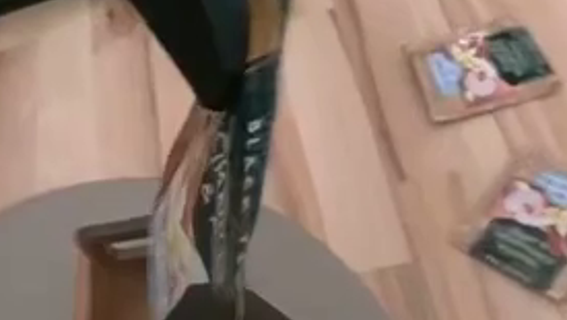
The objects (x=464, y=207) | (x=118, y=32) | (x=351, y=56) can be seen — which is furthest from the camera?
(x=118, y=32)

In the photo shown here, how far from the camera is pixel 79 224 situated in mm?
430

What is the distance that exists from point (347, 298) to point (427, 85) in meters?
0.152

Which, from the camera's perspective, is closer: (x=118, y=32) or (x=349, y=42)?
(x=349, y=42)

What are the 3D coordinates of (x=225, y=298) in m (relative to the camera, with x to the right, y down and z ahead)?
(-0.009, 0.020, 0.097)

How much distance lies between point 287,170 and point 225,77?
330mm

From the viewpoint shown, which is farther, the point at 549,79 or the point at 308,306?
the point at 549,79

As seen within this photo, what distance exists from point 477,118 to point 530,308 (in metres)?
0.122

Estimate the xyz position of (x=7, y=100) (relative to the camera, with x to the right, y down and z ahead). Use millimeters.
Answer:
(-219, -48, 505)

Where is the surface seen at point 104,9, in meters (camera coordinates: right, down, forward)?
(-0.149, -0.125, 0.543)

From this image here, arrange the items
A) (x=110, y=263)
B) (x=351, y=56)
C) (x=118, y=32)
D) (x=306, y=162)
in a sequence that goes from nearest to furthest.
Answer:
(x=110, y=263) → (x=306, y=162) → (x=351, y=56) → (x=118, y=32)

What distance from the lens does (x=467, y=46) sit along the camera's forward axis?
464 millimetres

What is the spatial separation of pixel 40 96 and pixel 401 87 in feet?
0.872

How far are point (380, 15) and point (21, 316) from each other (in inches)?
12.55

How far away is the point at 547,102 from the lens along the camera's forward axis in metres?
0.436

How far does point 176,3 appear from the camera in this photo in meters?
0.109

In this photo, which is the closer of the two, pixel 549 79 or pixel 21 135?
pixel 549 79

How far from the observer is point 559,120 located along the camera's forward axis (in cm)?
42.7

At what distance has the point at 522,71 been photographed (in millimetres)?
448

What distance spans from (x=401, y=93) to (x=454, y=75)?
1.33 inches

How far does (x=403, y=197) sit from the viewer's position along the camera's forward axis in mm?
412

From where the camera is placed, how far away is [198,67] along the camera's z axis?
108 mm

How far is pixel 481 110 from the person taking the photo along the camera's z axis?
0.437m
